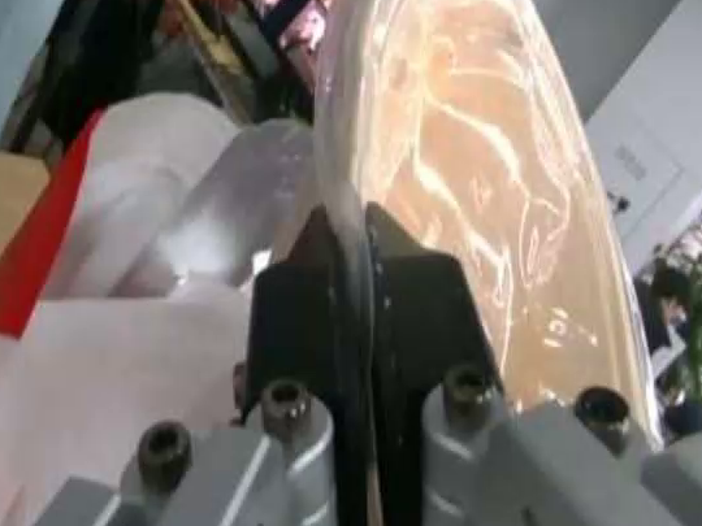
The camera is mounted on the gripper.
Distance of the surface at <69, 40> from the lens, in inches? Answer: 34.4 inches
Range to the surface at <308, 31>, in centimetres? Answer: 135.8 centimetres
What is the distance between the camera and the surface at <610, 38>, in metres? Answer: 4.759 metres
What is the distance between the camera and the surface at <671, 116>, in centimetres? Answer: 449.8 centimetres
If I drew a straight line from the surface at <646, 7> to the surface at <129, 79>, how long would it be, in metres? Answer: 4.517 metres
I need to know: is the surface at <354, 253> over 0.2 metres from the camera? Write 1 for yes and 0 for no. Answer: 0
